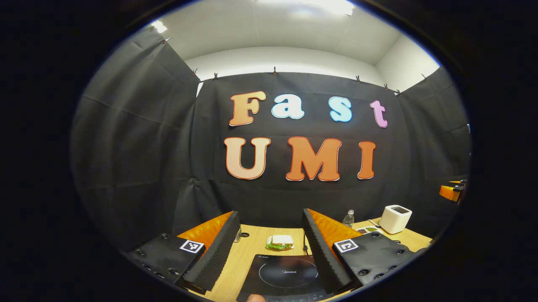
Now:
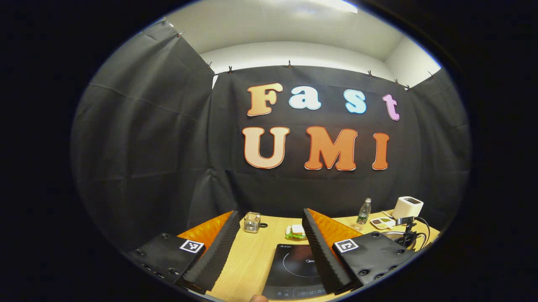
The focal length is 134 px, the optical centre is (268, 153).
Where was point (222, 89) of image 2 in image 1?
[206, 97]
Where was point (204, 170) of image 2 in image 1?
[186, 180]
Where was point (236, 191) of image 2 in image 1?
[219, 200]
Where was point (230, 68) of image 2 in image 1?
[215, 75]
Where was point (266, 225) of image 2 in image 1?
[248, 234]
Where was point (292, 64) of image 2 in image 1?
[277, 71]
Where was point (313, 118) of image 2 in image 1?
[296, 128]
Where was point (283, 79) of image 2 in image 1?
[267, 87]
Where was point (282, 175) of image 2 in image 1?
[264, 186]
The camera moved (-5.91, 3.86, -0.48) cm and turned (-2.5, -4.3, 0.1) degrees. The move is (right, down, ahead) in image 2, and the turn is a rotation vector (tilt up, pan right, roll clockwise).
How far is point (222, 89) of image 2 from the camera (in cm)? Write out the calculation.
Same point in image 1: (206, 97)
Lens distortion: too large to triangulate
Depth ≈ 94.5 cm
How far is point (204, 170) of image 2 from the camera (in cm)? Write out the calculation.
Same point in image 1: (186, 180)
Lens distortion: too large to triangulate
Depth ≈ 83.8 cm
